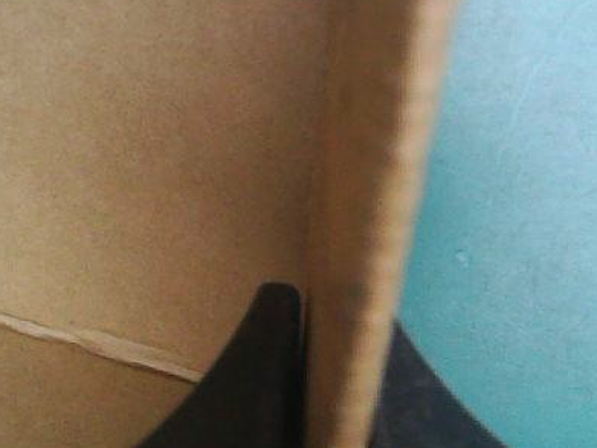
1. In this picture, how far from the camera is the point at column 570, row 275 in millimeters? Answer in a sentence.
The picture puts the point at column 570, row 275 at a depth of 203 mm.
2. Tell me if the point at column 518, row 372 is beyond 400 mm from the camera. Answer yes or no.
No.
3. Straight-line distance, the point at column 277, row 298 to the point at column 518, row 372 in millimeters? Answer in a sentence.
The distance from the point at column 277, row 298 to the point at column 518, row 372 is 120 mm.
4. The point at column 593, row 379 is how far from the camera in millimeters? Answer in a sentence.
By my estimate, the point at column 593, row 379 is 210 mm from the camera.
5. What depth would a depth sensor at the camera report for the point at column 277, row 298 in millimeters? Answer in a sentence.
The point at column 277, row 298 sits 112 mm from the camera.
